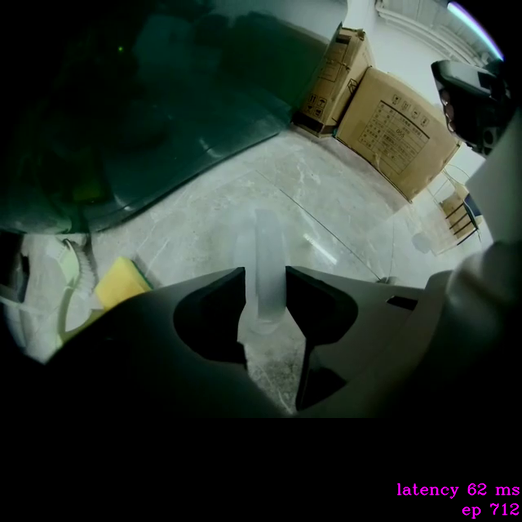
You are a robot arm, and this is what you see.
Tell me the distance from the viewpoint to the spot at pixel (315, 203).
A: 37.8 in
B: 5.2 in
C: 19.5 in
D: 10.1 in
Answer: D
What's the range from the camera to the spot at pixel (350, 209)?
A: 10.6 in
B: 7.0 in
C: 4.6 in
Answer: A
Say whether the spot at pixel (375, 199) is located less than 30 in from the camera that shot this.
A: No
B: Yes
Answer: B
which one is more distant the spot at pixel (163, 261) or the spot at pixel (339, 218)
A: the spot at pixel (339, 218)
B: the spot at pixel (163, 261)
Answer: A
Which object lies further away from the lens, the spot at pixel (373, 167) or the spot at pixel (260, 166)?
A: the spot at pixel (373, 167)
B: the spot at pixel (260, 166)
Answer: A
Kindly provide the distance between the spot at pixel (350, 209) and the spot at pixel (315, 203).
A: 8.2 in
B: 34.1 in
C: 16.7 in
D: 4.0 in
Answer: D
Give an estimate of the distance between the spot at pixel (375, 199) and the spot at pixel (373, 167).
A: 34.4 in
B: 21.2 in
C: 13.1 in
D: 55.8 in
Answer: C
